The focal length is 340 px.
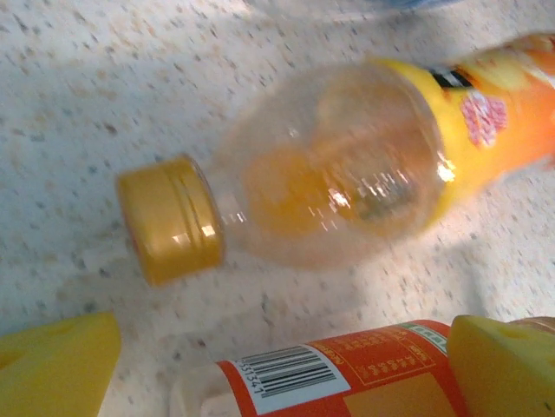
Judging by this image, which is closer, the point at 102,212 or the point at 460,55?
the point at 102,212

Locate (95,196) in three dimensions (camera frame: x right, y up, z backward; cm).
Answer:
(-6.0, 0.4, -11.0)

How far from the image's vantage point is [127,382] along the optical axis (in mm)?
103

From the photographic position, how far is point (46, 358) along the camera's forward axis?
0.07m

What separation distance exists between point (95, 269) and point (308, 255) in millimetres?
67

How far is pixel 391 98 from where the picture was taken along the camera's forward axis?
3.57 inches

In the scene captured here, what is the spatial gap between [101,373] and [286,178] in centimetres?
6.9

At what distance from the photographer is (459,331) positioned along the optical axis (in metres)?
0.09

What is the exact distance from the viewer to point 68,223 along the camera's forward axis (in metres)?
0.10

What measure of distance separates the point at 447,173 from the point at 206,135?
8.5 cm

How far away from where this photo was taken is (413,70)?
9.7 cm

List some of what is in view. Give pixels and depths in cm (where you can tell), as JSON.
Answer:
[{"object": "yellow-capped bottle", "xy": [321, 187], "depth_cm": 8.6}, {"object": "small orange-labelled bottle", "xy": [347, 378]}]

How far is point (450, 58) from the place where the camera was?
203mm

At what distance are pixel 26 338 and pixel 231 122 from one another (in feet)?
0.31

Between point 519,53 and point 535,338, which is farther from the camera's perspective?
point 519,53

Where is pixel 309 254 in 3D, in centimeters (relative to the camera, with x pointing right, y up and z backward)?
(0.9, -1.3, -9.4)

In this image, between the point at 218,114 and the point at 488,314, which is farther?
the point at 488,314

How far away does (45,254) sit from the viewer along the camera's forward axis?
10.1cm
